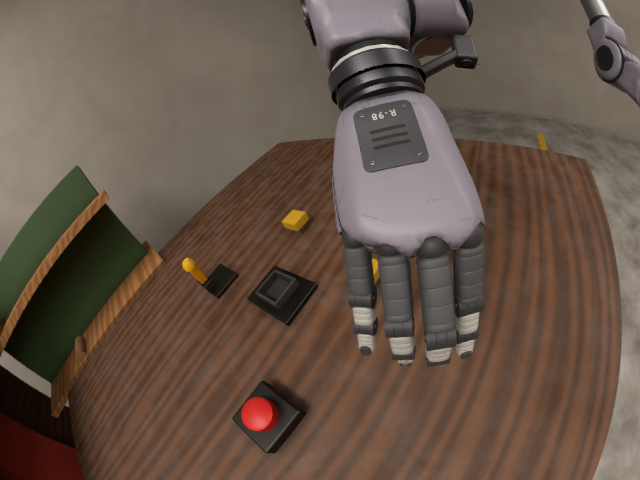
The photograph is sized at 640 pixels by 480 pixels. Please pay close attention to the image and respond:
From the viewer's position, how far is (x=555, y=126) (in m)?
1.853

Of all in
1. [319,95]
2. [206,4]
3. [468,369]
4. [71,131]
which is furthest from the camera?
[319,95]

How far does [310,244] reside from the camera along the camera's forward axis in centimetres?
58.9

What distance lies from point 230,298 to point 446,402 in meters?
0.489

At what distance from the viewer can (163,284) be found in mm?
708

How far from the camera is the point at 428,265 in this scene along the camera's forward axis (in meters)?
0.109

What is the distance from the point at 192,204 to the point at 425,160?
5.582 feet

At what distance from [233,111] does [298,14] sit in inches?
50.80

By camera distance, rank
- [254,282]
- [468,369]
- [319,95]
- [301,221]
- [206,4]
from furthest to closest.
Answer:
1. [319,95]
2. [206,4]
3. [301,221]
4. [254,282]
5. [468,369]

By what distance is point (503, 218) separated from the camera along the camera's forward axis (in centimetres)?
43.0

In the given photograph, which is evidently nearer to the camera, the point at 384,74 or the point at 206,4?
the point at 384,74

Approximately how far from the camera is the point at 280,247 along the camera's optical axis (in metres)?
0.621

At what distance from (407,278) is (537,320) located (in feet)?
1.150

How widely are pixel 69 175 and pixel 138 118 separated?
73.7 centimetres

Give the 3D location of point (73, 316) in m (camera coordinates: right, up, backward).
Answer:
(-1.015, -0.315, -0.642)

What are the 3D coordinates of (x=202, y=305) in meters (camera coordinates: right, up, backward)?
(-0.296, -0.165, -0.571)

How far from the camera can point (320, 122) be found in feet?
7.497

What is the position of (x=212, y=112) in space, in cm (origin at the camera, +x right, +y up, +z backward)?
(-74.1, 87.9, -146.9)

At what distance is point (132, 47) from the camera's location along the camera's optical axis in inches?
35.13

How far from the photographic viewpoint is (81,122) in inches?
32.73

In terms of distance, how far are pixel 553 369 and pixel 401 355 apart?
1.037ft

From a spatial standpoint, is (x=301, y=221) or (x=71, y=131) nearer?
(x=301, y=221)

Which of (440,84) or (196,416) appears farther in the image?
(440,84)
